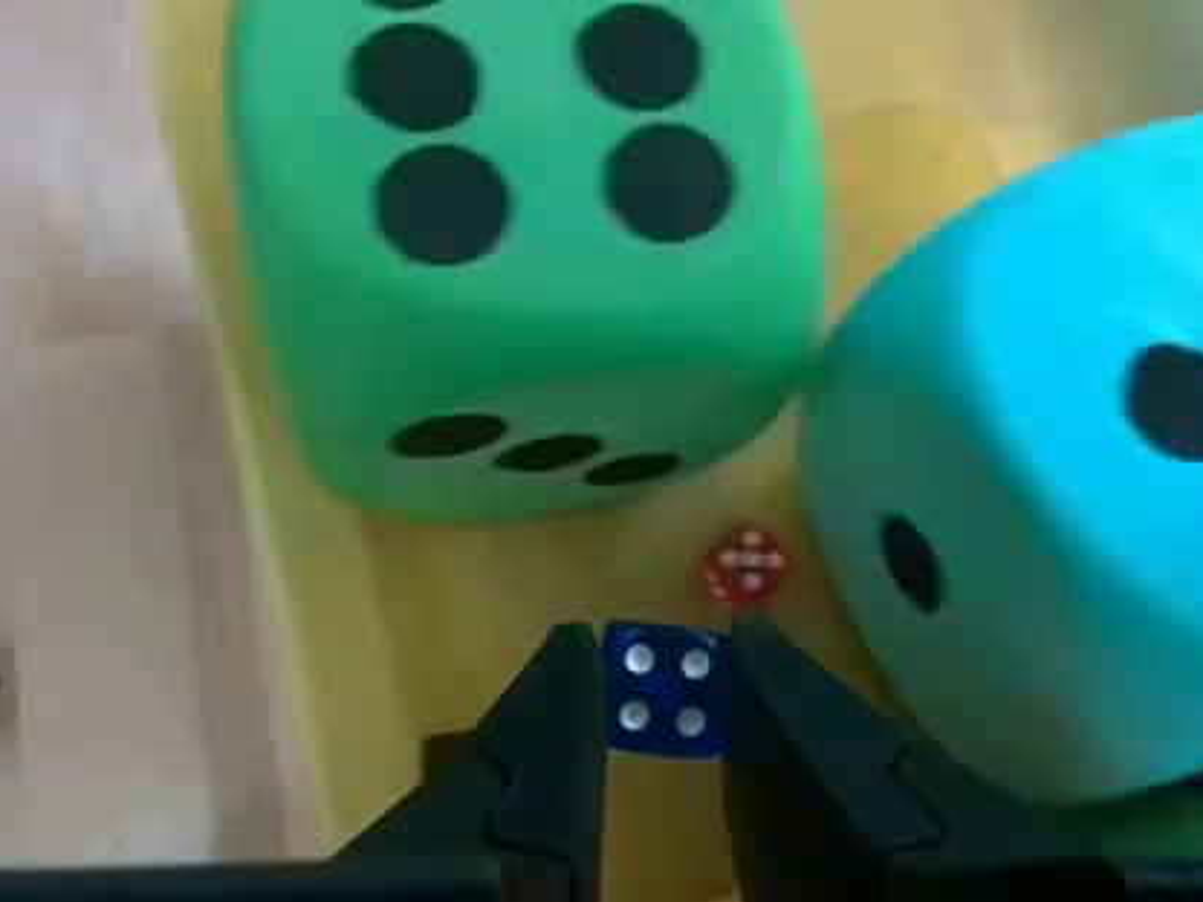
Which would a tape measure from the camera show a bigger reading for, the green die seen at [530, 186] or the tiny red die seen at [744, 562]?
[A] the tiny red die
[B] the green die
A
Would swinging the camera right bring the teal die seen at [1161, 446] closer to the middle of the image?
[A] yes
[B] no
A
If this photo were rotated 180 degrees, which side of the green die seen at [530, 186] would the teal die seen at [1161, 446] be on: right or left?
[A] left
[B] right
A
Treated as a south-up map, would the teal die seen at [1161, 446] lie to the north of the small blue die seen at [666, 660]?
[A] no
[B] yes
A
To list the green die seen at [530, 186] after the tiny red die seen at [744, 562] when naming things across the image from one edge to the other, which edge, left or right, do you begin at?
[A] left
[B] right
B
